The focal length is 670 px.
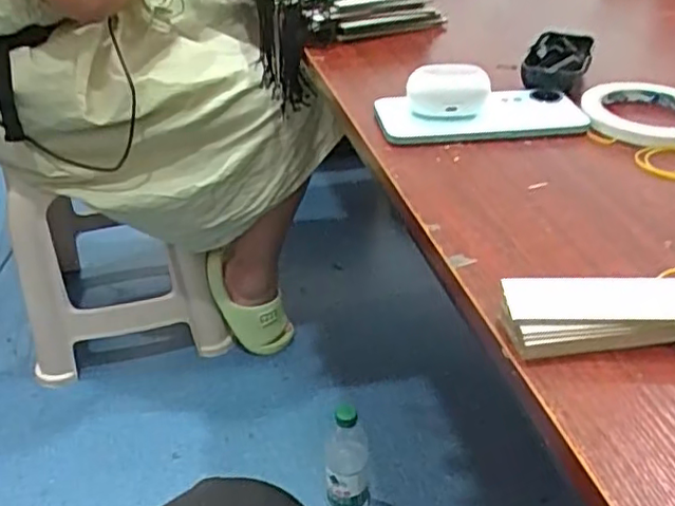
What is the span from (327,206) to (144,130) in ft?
2.714

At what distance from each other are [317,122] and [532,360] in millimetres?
741

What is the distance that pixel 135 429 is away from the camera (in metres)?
1.224

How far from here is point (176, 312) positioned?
1.283 metres

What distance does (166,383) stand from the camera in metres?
1.318

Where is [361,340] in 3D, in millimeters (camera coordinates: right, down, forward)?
(51, 185, 1404)

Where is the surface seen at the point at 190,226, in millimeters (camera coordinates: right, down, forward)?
(-241, -43, 1096)

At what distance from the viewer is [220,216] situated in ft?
3.572

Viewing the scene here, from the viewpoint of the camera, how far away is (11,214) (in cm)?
118.3

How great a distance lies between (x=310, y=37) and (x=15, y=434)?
36.88 inches

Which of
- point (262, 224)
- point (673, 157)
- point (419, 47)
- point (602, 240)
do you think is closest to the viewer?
point (602, 240)

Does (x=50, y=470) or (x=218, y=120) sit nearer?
(x=218, y=120)

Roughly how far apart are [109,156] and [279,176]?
10.17 inches

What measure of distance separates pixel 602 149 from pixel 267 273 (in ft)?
2.681

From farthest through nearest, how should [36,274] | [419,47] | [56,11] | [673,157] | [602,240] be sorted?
1. [36,274]
2. [56,11]
3. [419,47]
4. [673,157]
5. [602,240]

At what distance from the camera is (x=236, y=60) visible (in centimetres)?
104.8

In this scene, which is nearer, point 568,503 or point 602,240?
point 602,240

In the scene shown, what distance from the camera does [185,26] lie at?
44.04 inches

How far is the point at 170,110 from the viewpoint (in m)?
0.989

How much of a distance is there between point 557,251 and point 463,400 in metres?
0.920

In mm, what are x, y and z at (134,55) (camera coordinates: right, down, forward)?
(-307, -298, 1018)

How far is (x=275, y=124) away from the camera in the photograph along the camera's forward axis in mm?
1015

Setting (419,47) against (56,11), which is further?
(56,11)
